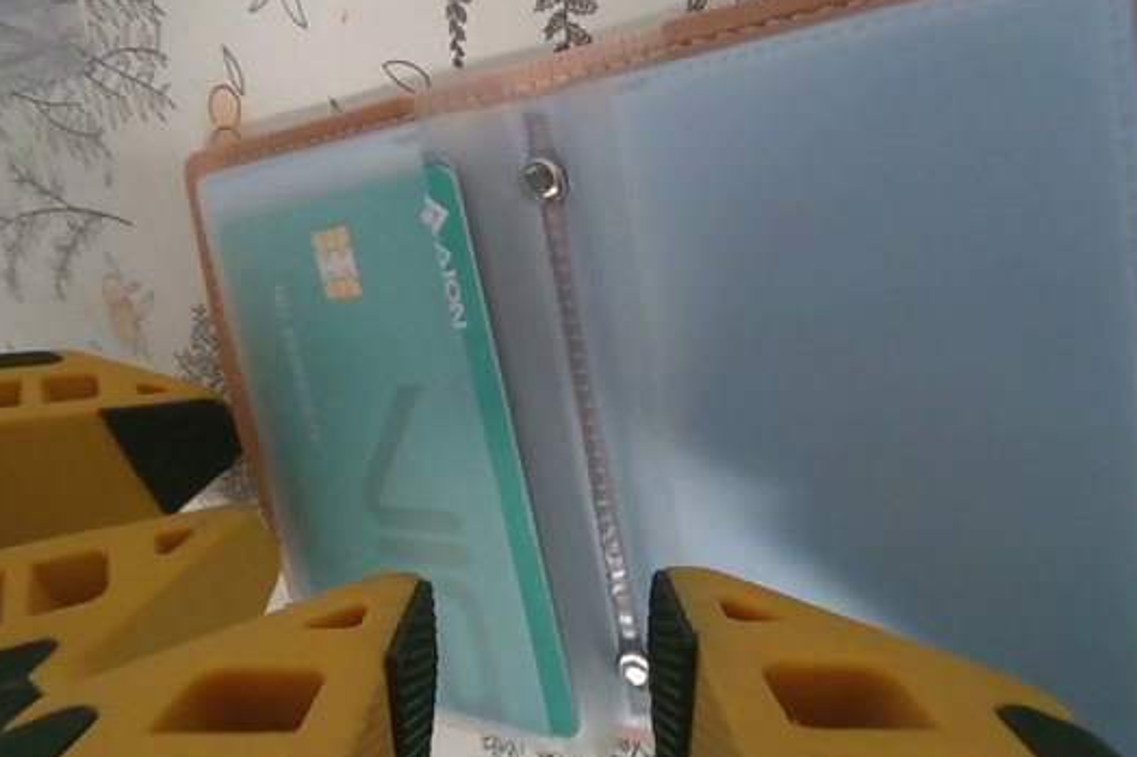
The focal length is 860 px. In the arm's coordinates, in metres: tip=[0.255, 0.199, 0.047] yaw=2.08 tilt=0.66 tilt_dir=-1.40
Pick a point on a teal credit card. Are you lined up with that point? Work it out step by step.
Teal credit card: at (354, 291)
Going straight down, the gripper lands at: (665, 511)
Gap right in the picture ≈ -0.049 m
Gap up in the picture ≈ 0.026 m
Picture right, in the arm's axes = (cos(yaw), sin(yaw)) = (cos(2.08), sin(2.08)) = (-0.487, 0.873)
Picture up, in the arm's axes = (-sin(yaw), cos(yaw)) = (-0.873, -0.487)
Move = gap right × picture right + gap up × picture up = -0.049 × (-0.487, 0.873) + 0.026 × (-0.873, -0.487) = (0.001, -0.055) m
Target = tip + move = (0.255, 0.199) + (0.001, -0.055) = (0.256, 0.144) m
Distance to move = √(0.001² + (-0.055)²) = 0.055 m
Lined up (within 0.02 m)? 0.055 ≥ 0.02, so no
